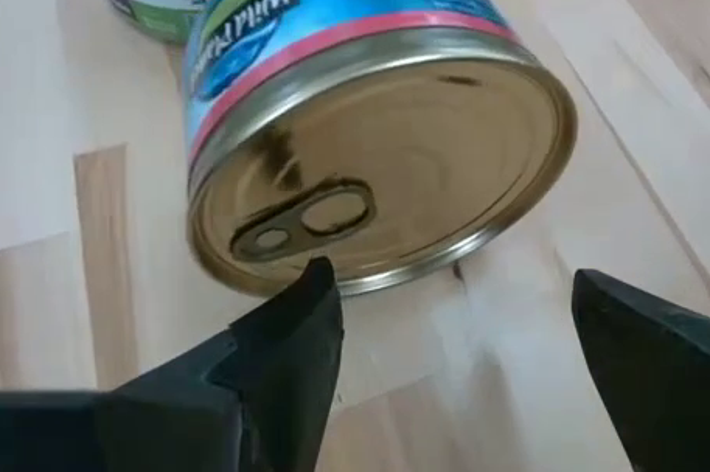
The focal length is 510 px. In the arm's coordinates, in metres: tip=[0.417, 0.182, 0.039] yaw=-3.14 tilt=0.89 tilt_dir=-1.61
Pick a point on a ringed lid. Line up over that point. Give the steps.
Ringed lid: at (378, 176)
Spot straight below the gripper: (449, 334)
Offset right in the picture: about -0.020 m
Offset up in the picture: about 0.016 m
Picture right, in the arm's axes = (cos(yaw), sin(yaw)) = (cos(-3.14), sin(-3.14)) = (-1.000, -0.002)
Picture up, in the arm's axes = (-sin(yaw), cos(yaw)) = (0.002, -1.000)
Move = offset right * picture right + offset up * picture up = -0.020 * (-1.000, -0.002) + 0.016 * (0.002, -1.000) = (0.020, -0.016) m
Target = tip + move = (0.417, 0.182) + (0.020, -0.016) = (0.437, 0.166) m
Distance to move = sqrt(0.020^2 + (-0.016)^2) = 0.026 m
Lined up to begin with (within 0.02 m)? 0.026 >= 0.02, so no
